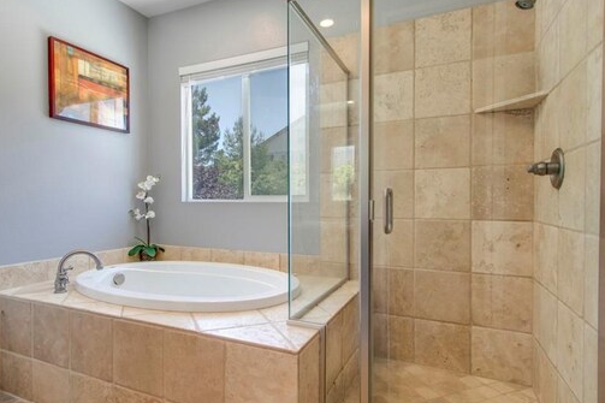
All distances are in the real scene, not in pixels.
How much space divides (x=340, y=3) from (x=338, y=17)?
0.15 m

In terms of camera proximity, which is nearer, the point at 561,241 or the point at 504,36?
the point at 561,241

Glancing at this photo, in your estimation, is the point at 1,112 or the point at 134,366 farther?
the point at 1,112

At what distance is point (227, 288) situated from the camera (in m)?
2.46

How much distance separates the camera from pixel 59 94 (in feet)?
7.21

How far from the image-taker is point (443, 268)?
6.54 ft

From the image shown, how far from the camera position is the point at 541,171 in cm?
154

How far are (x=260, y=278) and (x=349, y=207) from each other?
36.3 inches

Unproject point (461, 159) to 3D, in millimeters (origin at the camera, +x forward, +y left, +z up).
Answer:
(1940, -865, 231)

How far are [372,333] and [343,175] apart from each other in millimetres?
855

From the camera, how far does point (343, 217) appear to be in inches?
77.3

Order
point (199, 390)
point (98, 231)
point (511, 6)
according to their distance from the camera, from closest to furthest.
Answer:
point (199, 390), point (511, 6), point (98, 231)

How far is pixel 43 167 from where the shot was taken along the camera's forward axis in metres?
2.13

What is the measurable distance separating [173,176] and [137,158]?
0.35 m

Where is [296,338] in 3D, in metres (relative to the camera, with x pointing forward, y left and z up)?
(1.32, 0.03, -0.53)

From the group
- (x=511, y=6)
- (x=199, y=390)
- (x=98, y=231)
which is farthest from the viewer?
(x=98, y=231)

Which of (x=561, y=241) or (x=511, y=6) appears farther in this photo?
(x=511, y=6)

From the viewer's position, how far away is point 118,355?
4.87 ft

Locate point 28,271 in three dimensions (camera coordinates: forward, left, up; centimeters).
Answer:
(200, 170, -43)

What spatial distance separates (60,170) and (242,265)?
1435 mm

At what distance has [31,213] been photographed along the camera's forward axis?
80.7 inches

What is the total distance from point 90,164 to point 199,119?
92cm

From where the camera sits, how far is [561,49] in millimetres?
1470
